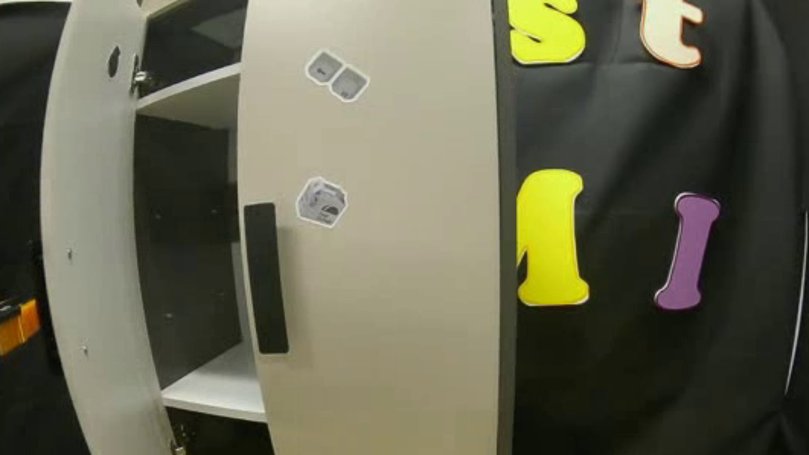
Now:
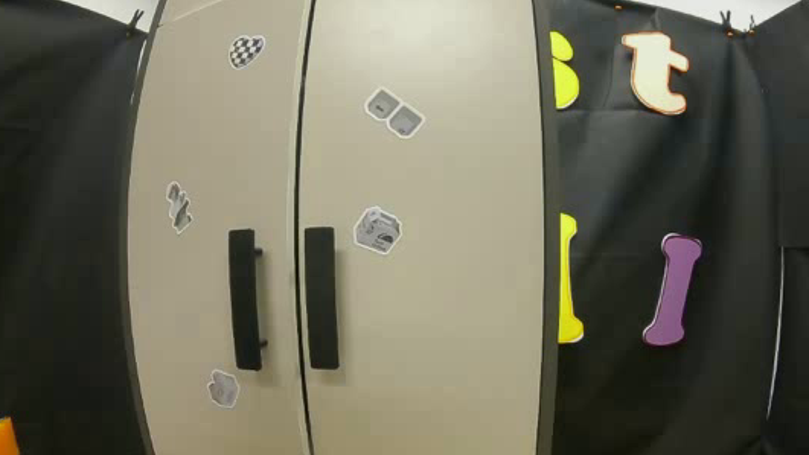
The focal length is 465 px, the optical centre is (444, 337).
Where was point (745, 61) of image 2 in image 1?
[765, 14]
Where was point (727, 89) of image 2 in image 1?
[746, 41]
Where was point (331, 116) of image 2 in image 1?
[271, 83]
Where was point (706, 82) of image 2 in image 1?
[723, 35]
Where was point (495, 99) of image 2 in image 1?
[445, 58]
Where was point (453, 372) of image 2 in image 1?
[405, 343]
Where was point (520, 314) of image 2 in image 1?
[474, 287]
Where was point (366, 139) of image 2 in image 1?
[308, 105]
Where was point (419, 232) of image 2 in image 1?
[365, 202]
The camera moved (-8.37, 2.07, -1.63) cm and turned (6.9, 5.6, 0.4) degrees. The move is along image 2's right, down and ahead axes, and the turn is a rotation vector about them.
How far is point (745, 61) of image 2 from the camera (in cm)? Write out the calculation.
Same point in image 1: (765, 14)
Lens distortion: too large to triangulate
Depth by eye ≈ 71.8 cm
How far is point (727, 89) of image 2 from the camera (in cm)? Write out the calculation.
Same point in image 1: (746, 41)
Lens distortion: too large to triangulate
Depth by eye ≈ 75.6 cm
